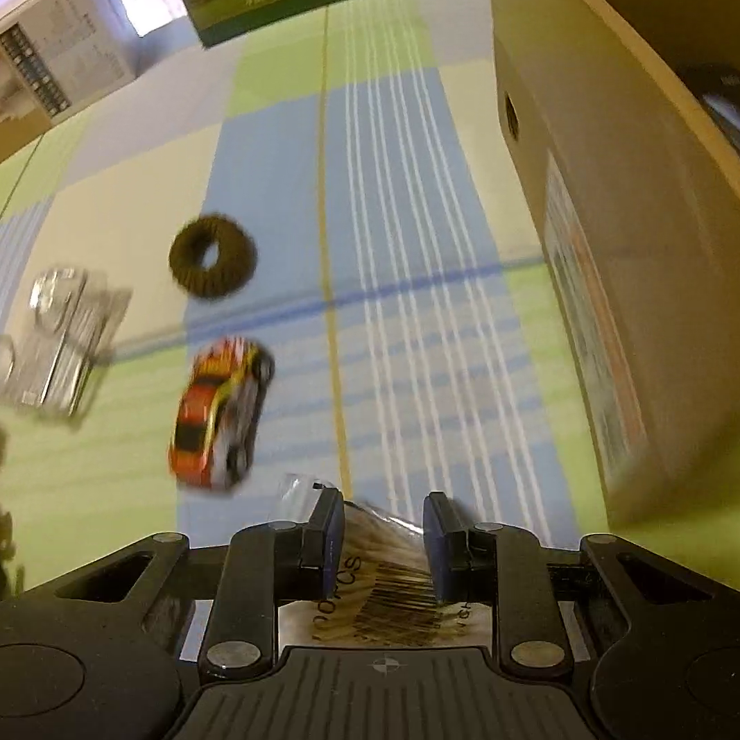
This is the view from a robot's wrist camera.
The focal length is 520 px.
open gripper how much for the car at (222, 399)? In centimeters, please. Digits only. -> 2.9
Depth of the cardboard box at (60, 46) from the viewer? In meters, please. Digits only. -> 0.300
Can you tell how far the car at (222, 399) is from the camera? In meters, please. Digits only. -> 0.181
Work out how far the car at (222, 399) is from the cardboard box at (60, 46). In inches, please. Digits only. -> 14.7
